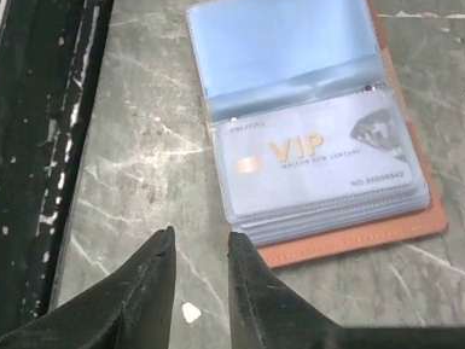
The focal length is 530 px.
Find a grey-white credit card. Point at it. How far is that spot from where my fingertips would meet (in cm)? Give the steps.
Where the fingertips would meet: at (198, 247), depth: about 14.9 cm
Grey-white credit card: at (309, 153), depth: about 26.1 cm
Ahead = object depth - fingertip depth = 26.1 - 14.9 = 11.2 cm
Right of the fingertips: about 5.1 cm
Down from the fingertips: about -3.2 cm
Total distance = sqrt(ahead^2 + right^2 + down^2) = sqrt(11.2^2 + 5.1^2 + (-3.2)^2) = 12.7 cm
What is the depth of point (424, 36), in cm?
28.4
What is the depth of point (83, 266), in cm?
28.1
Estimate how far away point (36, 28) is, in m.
0.32
